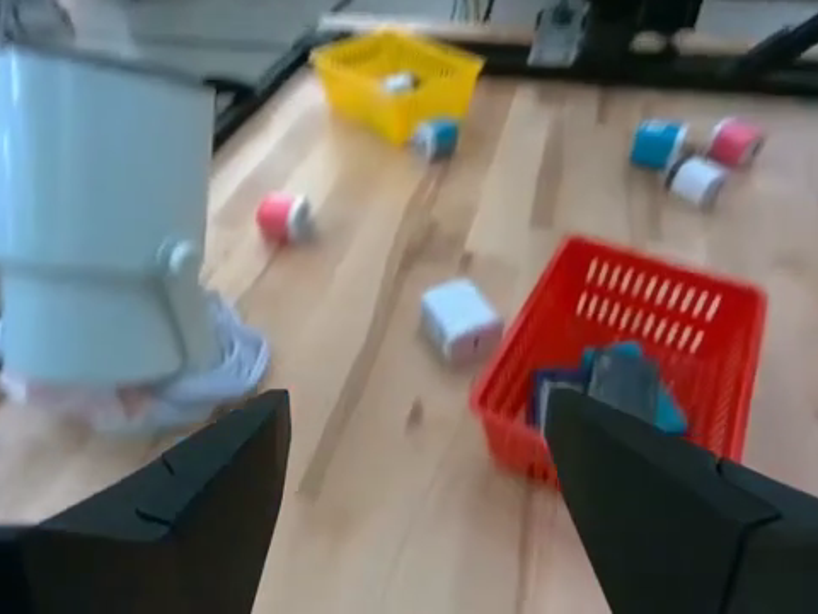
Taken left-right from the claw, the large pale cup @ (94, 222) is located 135 millimeters left.
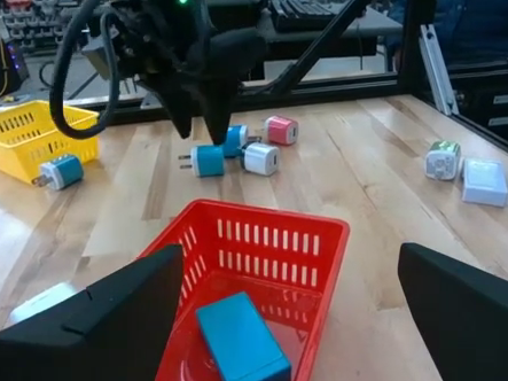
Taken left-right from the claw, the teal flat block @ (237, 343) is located 22 millimeters left.
